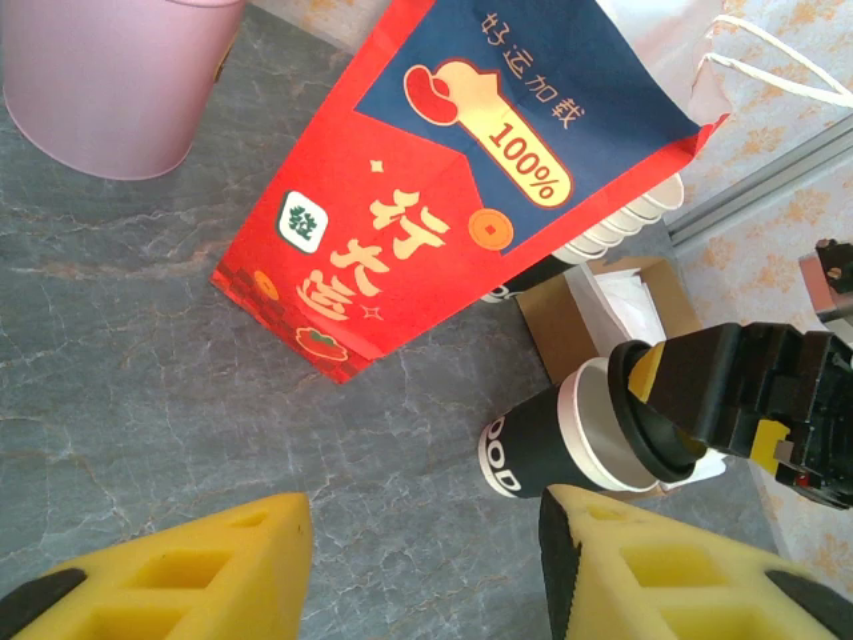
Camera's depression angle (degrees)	46°
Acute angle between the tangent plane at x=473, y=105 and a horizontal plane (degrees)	89°
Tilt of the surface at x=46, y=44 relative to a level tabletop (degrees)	90°
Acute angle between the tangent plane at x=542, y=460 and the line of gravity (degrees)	8°
